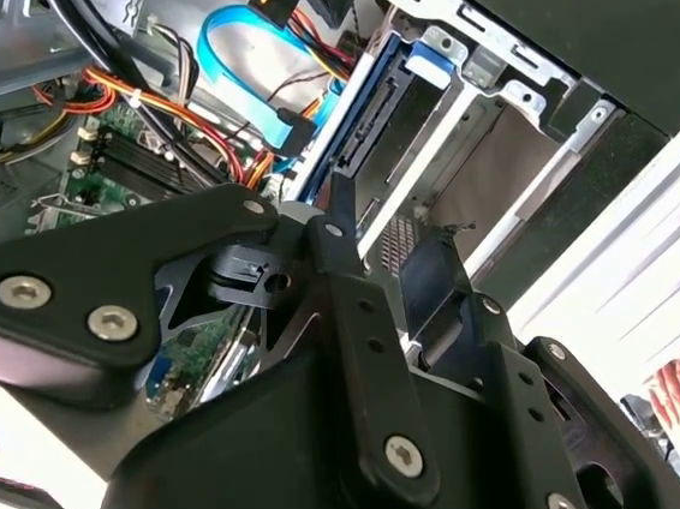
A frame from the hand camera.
<question>dist the surface at column 329, row 145 to the surface at column 357, row 450? Report lengths in mm. Number only.</question>
<answer>155</answer>
<question>Please report the distance between the lens and the surface at column 357, row 450. Report lengths in mm. Number only.</question>
<answer>62</answer>
<question>what is distance of the surface at column 517, row 468 to the camera
Report lengths in mm. Number only.</question>
<answer>71</answer>
<question>Tell me how far into the scene the surface at column 565, row 360 sits, measured from the camera. Report lengths in mm. Number only.</question>
<answer>111</answer>
<question>Find which of the surface at column 300, row 270 and the surface at column 401, row 490 lies farther from the camera.</question>
<answer>surface at column 300, row 270</answer>
<question>What's the camera depth reading for the surface at column 329, row 145? Report lengths in mm. Number only.</question>
<answer>200</answer>
<question>Need depth of the surface at column 631, row 208 from the camera. Report lengths in mm. Number only.</question>
<answer>354</answer>
<question>What's the distance between the surface at column 631, row 208 and the surface at column 565, row 360? Report lengths in mm. Number only.</question>
<answer>301</answer>
